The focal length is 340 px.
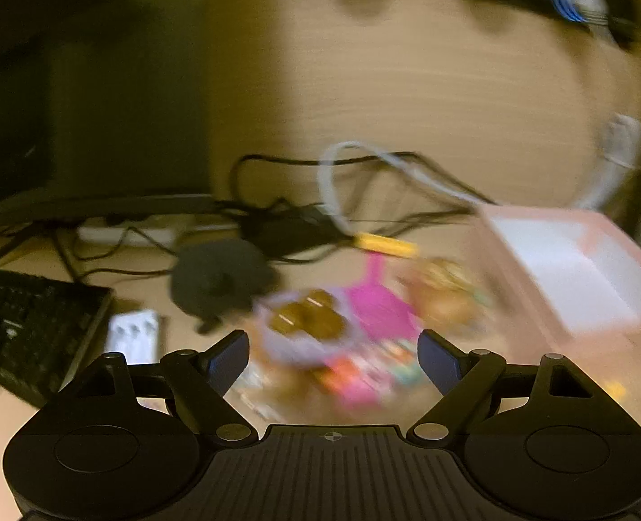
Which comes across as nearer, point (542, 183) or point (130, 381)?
point (130, 381)

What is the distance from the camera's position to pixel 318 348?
22.2cm

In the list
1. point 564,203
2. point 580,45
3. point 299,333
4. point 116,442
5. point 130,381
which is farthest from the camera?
point 564,203

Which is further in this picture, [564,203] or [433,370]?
[564,203]

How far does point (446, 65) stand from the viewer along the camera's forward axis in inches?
12.75

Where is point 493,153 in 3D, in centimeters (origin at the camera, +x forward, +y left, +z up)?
(37.5, -22.3, 13.7)

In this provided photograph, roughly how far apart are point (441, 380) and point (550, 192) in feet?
1.401

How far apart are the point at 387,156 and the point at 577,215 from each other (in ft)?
0.851

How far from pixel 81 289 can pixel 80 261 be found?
0.514 ft

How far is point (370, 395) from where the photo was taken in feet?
0.675

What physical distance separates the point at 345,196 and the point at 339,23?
8.61 inches

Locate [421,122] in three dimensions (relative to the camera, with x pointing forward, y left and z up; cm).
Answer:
(36.6, -12.1, 16.5)

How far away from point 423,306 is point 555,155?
1.031 ft

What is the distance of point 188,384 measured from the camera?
0.079 metres

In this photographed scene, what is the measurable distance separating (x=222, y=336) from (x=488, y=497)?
257 mm

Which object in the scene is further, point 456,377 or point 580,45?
point 580,45

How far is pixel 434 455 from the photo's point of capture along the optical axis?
0.052 metres

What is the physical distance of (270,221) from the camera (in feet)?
1.222

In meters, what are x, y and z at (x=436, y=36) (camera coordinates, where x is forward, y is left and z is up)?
(0.305, -0.132, 0.257)

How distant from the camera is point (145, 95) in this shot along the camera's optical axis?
0.782 ft

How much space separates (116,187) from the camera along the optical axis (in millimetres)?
281

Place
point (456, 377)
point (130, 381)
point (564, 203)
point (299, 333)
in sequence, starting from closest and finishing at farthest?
point (130, 381), point (456, 377), point (299, 333), point (564, 203)

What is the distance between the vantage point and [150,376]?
3.31 inches
